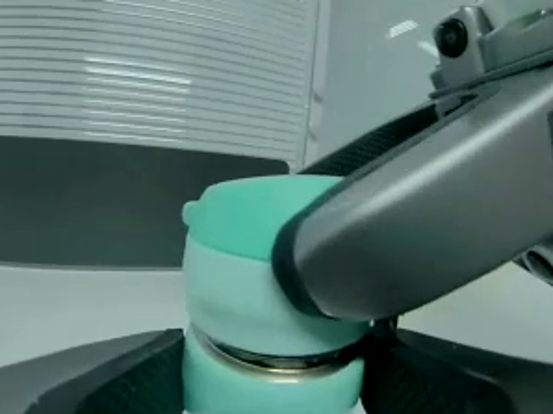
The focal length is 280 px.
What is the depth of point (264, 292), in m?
0.06
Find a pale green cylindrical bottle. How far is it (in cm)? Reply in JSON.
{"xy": [271, 377], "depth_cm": 7.2}
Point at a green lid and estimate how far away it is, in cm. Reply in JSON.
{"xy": [240, 218], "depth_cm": 6.6}
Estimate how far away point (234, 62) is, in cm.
58.0
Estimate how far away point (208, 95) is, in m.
0.57
